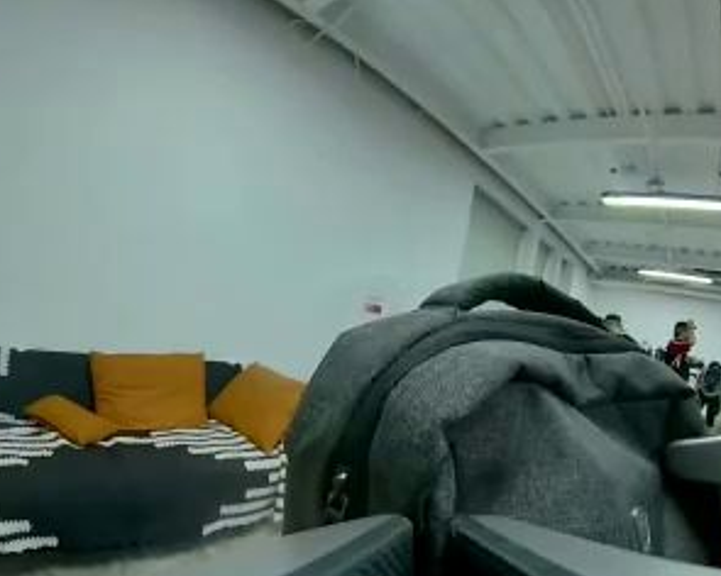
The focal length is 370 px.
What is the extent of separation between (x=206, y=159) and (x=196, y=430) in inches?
64.25

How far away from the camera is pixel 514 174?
451.9cm

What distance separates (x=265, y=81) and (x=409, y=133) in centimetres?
150.6

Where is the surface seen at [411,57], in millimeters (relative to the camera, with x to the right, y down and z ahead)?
(377, -2024, 3007)

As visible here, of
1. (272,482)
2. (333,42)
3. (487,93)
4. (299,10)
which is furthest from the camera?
(487,93)

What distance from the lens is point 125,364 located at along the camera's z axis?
1885mm

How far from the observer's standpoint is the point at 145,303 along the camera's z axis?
7.060 ft

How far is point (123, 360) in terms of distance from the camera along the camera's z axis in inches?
74.48

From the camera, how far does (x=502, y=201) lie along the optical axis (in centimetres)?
474.0

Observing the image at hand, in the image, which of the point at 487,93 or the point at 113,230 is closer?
the point at 113,230

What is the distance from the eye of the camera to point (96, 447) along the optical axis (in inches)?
58.89

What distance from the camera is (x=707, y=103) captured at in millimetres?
2184

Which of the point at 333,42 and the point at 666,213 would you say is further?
the point at 666,213

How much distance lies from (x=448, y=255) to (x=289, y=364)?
86.83 inches

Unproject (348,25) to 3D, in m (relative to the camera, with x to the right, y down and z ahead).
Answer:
(-0.158, -2.007, 2.614)

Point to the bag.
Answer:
(507, 423)

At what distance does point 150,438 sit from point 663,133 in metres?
4.405

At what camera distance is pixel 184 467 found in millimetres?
1567
